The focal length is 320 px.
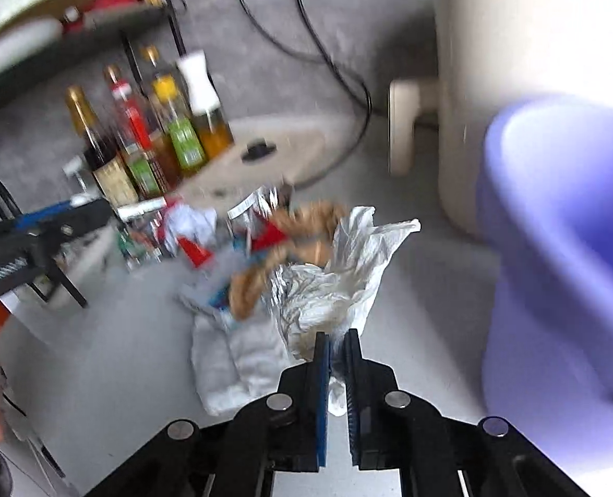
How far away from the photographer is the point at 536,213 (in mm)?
68

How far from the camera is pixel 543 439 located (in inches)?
3.67

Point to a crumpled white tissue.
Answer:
[354,264]

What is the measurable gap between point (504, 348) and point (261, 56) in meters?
0.52

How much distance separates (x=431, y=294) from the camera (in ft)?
0.83

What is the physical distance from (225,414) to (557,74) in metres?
0.34

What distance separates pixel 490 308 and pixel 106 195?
22.25 inches

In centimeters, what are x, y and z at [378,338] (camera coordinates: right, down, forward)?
(5.5, 6.9, 23.5)

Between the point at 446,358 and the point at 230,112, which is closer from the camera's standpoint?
the point at 446,358

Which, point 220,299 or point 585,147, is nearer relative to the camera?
point 585,147

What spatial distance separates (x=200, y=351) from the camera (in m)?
0.25

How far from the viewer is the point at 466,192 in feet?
0.85

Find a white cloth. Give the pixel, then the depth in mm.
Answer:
(234,363), 236 mm

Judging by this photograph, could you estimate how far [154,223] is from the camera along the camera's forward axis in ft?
1.18

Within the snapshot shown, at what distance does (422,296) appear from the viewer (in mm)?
254

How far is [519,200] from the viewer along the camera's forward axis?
0.241 ft

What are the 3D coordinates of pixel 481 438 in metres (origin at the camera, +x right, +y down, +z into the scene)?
(0.040, 0.045, 0.057)

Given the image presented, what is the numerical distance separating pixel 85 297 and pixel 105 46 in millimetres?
504

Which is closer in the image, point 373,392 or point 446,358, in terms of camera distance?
point 373,392
